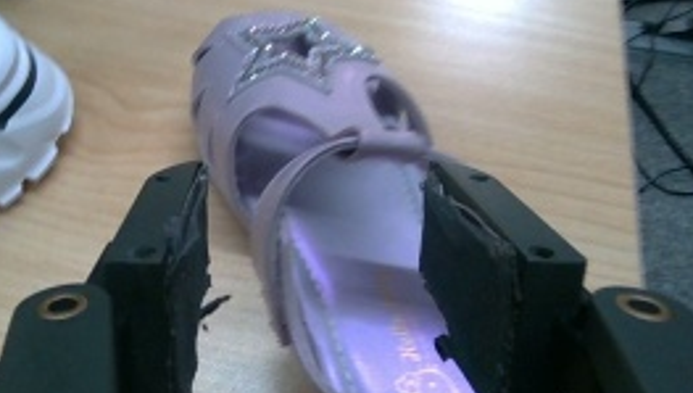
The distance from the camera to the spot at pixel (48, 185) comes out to 0.20 m.
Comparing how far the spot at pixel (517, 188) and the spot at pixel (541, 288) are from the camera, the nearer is the spot at pixel (541, 288).
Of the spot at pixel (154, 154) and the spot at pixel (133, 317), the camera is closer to the spot at pixel (133, 317).
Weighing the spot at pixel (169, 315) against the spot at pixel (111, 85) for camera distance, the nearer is the spot at pixel (169, 315).
